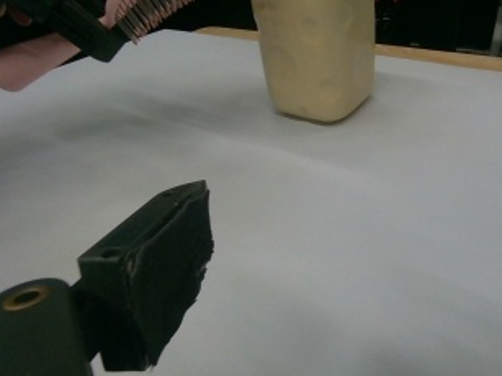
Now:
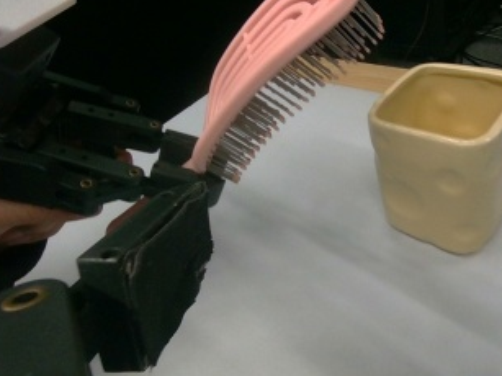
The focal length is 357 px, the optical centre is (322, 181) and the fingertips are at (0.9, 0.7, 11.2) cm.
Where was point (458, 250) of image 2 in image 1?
[326, 118]
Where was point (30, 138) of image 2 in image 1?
out of view
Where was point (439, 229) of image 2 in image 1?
[309, 94]
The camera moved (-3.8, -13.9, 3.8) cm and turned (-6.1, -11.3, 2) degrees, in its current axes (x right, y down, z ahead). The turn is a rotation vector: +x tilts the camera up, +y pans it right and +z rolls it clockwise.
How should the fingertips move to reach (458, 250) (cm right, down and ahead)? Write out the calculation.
In image 1: (326, 118)
Lens distortion: small
Without the rotation = (326, 118) rotated by (6.1, 11.3, -2) degrees = (396, 75)
Parallax in y = 75 - 250 = -175 px
Pixels from centre = 75 - 181 = -106 px
Depth = (focal length * move down - pixels from centre * move ahead) / parallax = (357 * (-13.9) - (-106) * 3.8) / (-175) = (-4962.3 - (-402.8)) / (-175) = -4559.5 / (-175) = 26.1 cm
Right of the camera = (x - centre x) * depth / focal length = (458 - 322) * 26.1 / 357 = 9.9 cm
Down from the camera = (y - centre y) * depth / focal length = (250 - 181) * 26.1 / 357 = 5.0 cm
From the fingertips = (right, down, depth) - fingertips = (9.9, 5.0, 26.1) - (0.9, 0.7, 11.2) = (9.0, 4.3, 14.9) cm
Between the fingers? no
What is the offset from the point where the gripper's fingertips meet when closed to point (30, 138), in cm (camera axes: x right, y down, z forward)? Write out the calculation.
In image 1: out of view, so can't triangulate
Depth ≈ 16.6 cm
Right of the camera ≈ -13.8 cm
Down from the camera ≈ -2.0 cm
From the fingertips = (right, down, depth) - fingertips = (-13.8, -2.0, 16.6) - (0.9, 0.7, 11.2) = (-14.7, -2.7, 5.4) cm
Between the fingers? no
